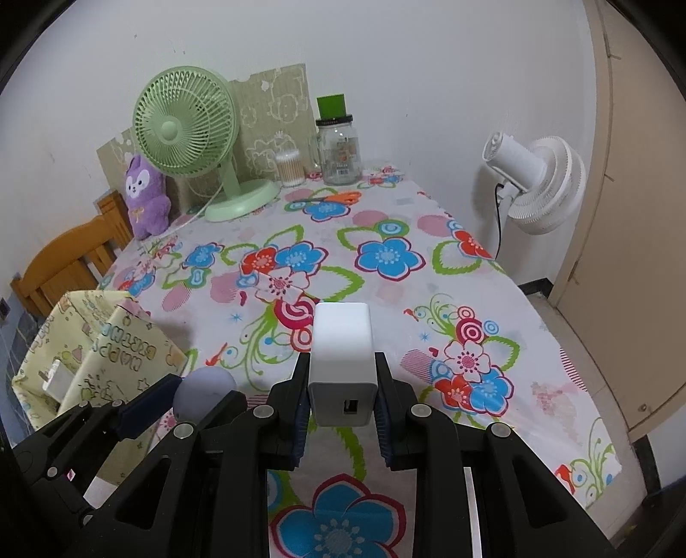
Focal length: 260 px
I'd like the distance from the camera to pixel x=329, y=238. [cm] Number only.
35.5
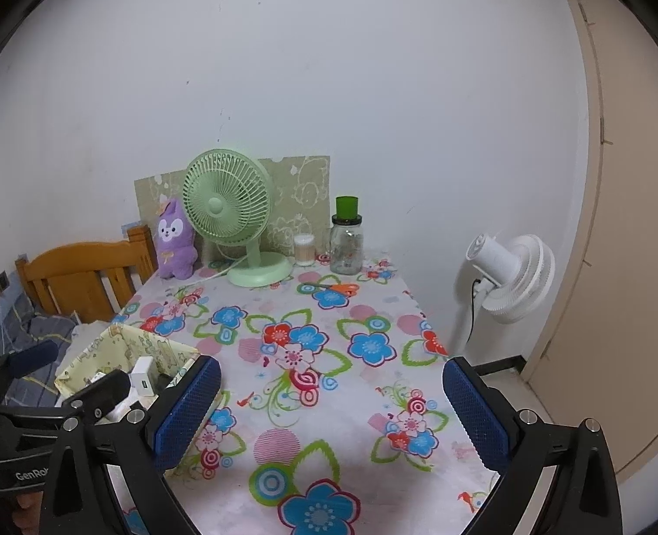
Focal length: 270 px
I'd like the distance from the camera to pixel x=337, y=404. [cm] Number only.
32.9
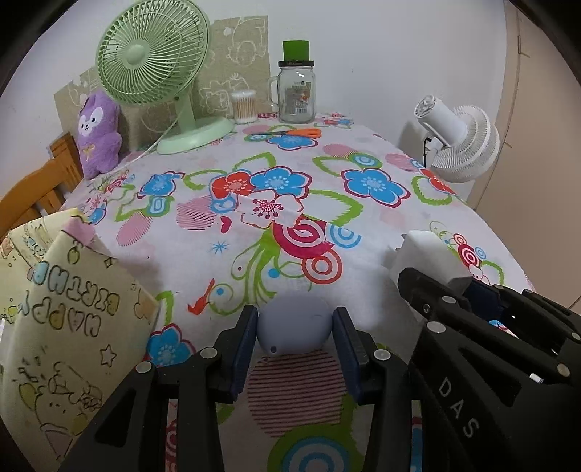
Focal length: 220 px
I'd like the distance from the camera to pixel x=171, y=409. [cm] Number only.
9.1
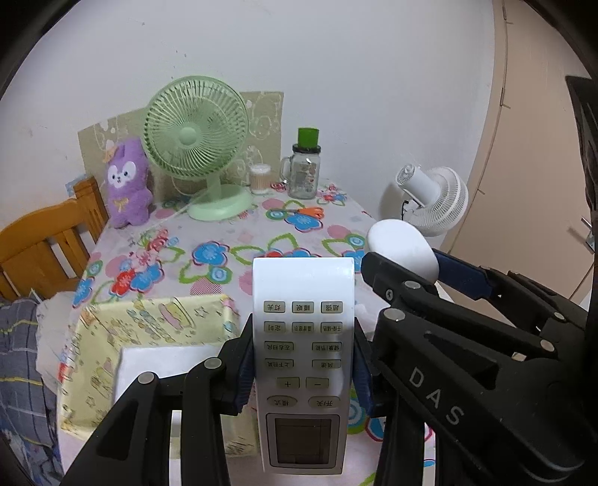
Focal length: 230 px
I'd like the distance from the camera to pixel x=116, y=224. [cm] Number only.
44.9
